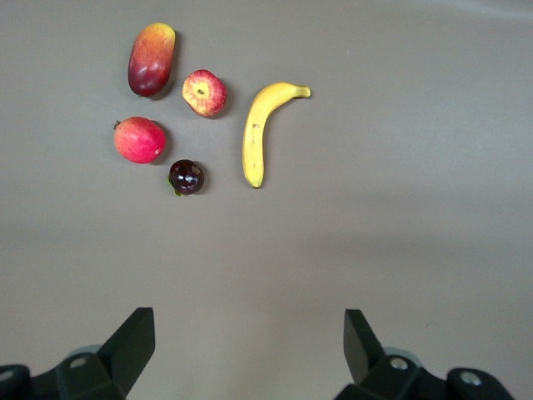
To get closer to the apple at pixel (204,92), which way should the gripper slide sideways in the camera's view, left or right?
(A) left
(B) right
(A) left
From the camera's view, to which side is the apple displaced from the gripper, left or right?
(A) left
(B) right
(A) left
